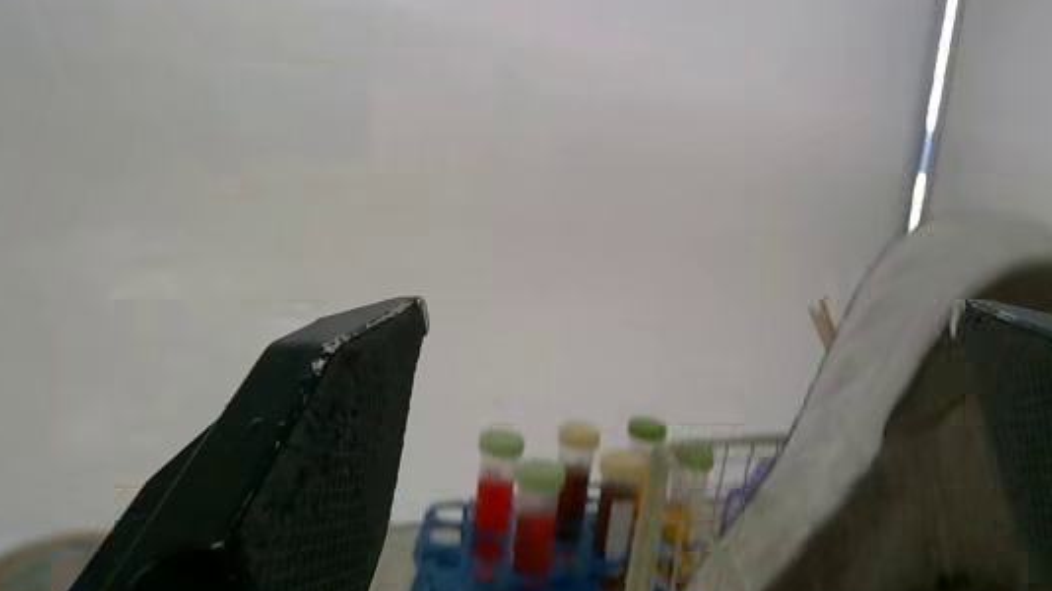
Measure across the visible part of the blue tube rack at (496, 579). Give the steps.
Physical size ≈ 14.1 cm
Edges: (415, 578), (602, 581)
Size in pixels = √((602 − 415)² + (581 − 578)²) = 187 px
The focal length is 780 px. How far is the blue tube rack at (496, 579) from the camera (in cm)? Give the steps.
Depth = focal length × physical size ÷ size in pixels = 780 × 14.1 ÷ 187 = 58.8 cm
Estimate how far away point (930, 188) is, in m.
1.050
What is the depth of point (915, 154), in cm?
104.3
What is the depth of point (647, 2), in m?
0.837
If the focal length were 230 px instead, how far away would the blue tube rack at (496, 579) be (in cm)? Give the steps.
Depth = focal length × physical size ÷ size in pixels = 230 × 14.1 ÷ 187 = 17.3 cm
